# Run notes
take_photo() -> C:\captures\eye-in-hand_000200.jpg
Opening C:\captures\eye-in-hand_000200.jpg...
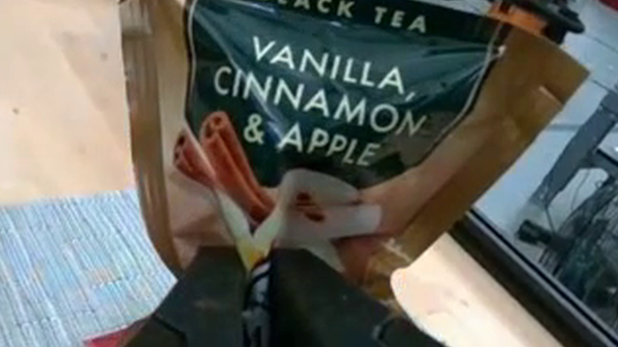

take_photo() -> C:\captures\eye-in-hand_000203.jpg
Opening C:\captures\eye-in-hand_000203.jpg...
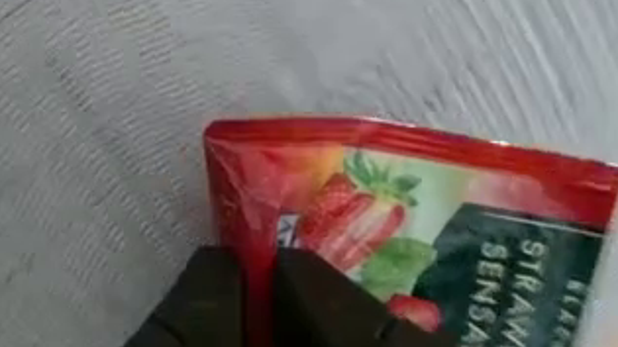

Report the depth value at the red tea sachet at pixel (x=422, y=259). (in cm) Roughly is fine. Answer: 10 cm
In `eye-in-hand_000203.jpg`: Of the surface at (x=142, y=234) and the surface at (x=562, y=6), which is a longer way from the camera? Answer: the surface at (x=562, y=6)
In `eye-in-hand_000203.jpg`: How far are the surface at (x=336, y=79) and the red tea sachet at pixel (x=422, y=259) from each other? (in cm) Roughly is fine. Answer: 3 cm
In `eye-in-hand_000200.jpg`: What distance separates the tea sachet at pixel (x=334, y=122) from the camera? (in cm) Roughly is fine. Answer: 11 cm
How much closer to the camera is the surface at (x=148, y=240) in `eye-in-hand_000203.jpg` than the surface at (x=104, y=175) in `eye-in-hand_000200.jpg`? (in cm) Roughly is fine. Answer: 26 cm
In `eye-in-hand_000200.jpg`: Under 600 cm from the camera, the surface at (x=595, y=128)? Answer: yes
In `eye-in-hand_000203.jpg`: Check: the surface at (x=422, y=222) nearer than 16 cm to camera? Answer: yes
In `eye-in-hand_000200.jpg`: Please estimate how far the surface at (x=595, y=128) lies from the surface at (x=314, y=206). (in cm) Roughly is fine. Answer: 272 cm
